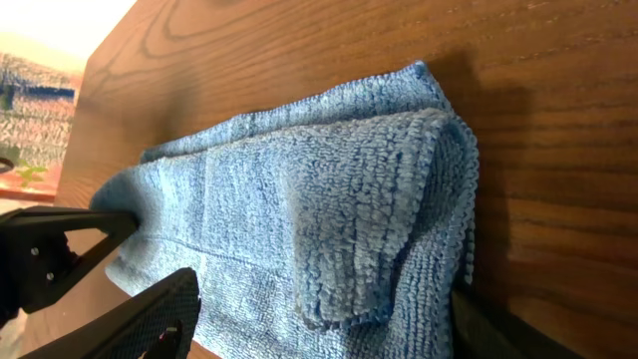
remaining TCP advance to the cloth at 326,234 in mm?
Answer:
13 mm
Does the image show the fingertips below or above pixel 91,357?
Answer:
above
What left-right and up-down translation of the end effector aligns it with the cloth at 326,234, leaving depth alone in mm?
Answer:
3 mm right, 13 mm up
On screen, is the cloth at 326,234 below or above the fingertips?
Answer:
above
